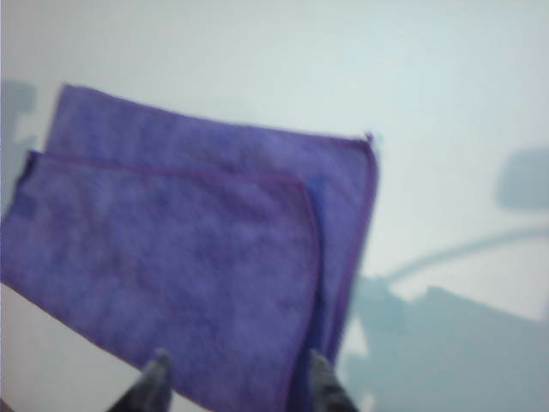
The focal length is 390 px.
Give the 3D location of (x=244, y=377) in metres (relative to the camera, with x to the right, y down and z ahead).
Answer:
(-0.018, 0.088, 0.201)

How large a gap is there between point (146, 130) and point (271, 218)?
127mm

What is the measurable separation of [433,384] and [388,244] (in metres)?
0.061

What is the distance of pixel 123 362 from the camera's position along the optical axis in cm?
26.0

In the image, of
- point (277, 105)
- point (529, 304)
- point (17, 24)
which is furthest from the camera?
point (17, 24)

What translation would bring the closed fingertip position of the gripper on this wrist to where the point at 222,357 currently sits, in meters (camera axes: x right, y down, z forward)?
(-0.021, 0.044, 0.113)

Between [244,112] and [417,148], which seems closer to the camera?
[417,148]

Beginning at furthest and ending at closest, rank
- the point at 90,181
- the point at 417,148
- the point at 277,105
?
the point at 90,181, the point at 277,105, the point at 417,148

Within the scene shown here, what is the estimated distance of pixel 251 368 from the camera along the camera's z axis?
0.652 ft

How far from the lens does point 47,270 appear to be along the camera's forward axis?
0.293 metres

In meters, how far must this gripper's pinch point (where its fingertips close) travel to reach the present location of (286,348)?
0.102

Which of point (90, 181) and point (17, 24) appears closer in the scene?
point (90, 181)

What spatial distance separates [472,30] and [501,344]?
0.135 m

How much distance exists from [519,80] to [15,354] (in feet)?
1.328

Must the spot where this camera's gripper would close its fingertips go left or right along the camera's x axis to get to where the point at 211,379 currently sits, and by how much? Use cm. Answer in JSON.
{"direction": "left", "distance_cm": 2.8}

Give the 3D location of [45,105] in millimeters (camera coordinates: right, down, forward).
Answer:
(-212, -90, 355)

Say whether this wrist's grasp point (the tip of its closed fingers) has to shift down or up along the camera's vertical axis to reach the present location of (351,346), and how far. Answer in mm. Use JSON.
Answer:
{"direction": "down", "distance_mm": 29}

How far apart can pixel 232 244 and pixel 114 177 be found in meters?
0.117

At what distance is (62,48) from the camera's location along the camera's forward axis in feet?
1.163

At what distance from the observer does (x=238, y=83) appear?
0.794 ft

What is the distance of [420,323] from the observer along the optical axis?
0.558ft

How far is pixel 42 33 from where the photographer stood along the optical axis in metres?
0.379

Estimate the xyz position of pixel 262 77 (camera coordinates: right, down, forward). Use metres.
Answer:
(-0.010, -0.076, 0.233)

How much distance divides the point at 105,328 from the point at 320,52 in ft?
0.710

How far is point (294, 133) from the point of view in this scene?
21.1 cm

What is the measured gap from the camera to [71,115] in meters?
0.312

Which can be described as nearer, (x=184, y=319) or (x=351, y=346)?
(x=351, y=346)
